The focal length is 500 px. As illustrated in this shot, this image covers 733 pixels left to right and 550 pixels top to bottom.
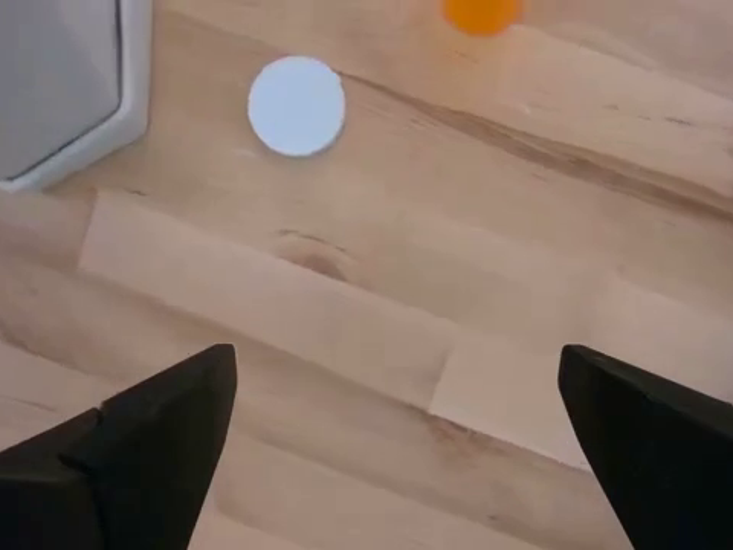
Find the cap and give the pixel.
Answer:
(297, 104)

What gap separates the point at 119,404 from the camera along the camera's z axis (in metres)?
0.075

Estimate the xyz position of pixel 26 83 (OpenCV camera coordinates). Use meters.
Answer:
(-0.118, -0.067, 0.169)

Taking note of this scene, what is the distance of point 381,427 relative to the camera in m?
0.249

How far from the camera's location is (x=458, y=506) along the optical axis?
0.823 feet

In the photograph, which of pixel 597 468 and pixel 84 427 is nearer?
pixel 84 427

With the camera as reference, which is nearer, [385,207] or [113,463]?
[113,463]

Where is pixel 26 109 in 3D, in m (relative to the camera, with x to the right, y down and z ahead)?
(-0.125, -0.061, 0.179)

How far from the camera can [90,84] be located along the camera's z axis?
0.643 ft

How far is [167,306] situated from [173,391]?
0.182 m

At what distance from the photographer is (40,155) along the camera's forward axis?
0.211 m

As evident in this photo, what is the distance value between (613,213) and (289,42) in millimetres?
172

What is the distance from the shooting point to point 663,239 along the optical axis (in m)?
0.233

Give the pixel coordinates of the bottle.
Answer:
[481, 14]

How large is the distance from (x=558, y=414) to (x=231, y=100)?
0.722 ft

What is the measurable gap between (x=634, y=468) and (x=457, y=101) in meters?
0.186

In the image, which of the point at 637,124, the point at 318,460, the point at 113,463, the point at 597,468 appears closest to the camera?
the point at 113,463

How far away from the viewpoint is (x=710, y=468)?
0.068 m

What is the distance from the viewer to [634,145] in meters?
0.230
